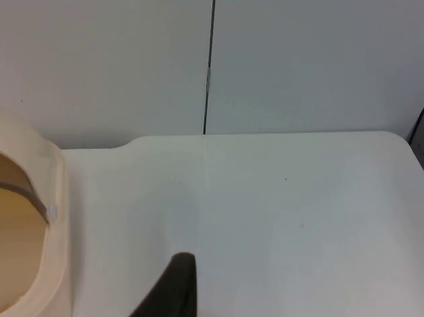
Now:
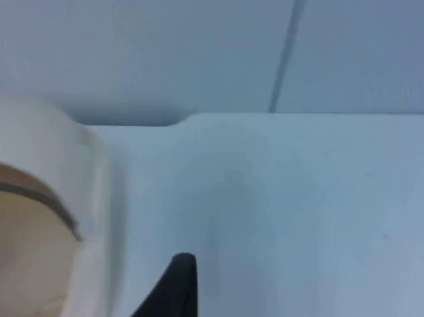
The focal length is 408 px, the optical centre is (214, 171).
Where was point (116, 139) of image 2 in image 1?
[69, 161]
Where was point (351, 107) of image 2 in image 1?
[267, 126]
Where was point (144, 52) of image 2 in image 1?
[92, 85]
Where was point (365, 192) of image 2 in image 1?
[281, 191]
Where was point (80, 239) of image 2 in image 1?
[47, 222]
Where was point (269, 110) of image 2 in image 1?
[201, 133]
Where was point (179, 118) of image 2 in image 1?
[125, 142]
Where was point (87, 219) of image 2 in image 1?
[52, 207]
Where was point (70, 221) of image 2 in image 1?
[40, 208]
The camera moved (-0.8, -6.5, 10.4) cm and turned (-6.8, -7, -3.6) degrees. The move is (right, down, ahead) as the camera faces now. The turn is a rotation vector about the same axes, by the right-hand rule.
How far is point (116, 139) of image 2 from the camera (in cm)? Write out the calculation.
In image 1: (69, 161)
Lens distortion: small
Without the rotation = (69, 161) rotated by (6.8, 7, 3.6) degrees = (124, 106)
Disparity in y = 106 - 139 = -33 px
Pixels from centre = 106 - 171 = -65 px
Depth = (focal length * move down - pixels from centre * move ahead) / disparity = (408 * (-6.5) - (-65) * 10.4) / (-33) = (-2652 - (-676)) / (-33) = -1976 / (-33) = 59.9 cm
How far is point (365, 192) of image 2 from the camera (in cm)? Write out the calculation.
In image 1: (281, 191)
Lens distortion: small
Without the rotation = (281, 191) rotated by (6.8, 7, 3.6) degrees = (334, 148)
Disparity in y = 148 - 192 = -44 px
Pixels from centre = 148 - 171 = -23 px
Depth = (focal length * move down - pixels from centre * move ahead) / disparity = (408 * (-6.5) - (-23) * 10.4) / (-44) = (-2652 - (-239.2)) / (-44) = -2412.8 / (-44) = 54.8 cm
